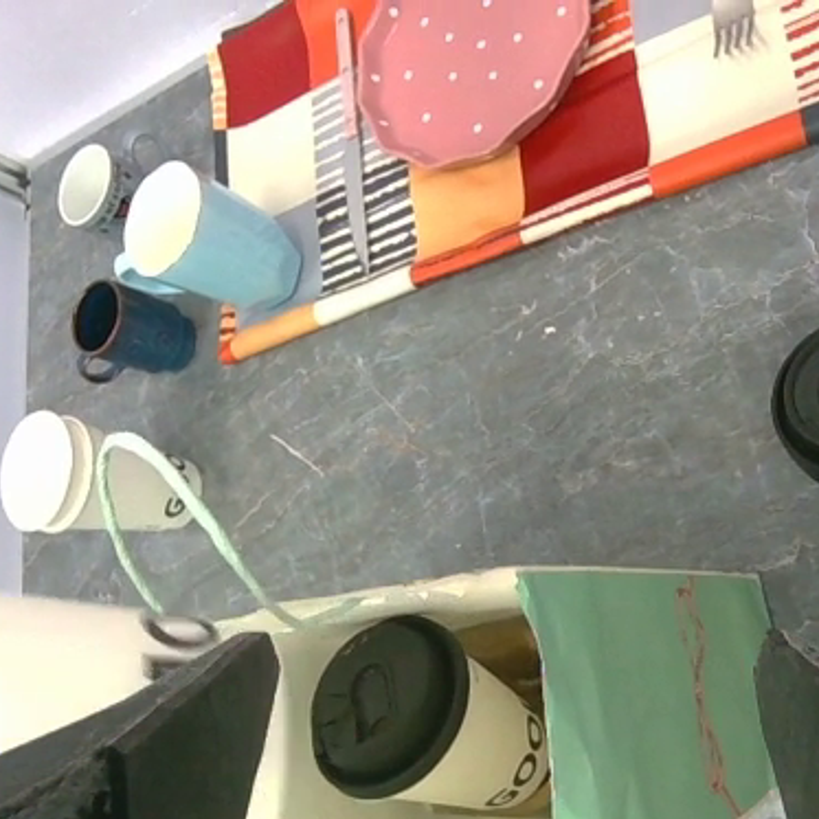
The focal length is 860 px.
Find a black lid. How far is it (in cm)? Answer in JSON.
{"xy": [389, 697], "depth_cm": 40.2}
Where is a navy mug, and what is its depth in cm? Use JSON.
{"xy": [126, 328], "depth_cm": 68.1}
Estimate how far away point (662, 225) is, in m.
0.536
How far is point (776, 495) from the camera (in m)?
0.483
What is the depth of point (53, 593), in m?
0.814
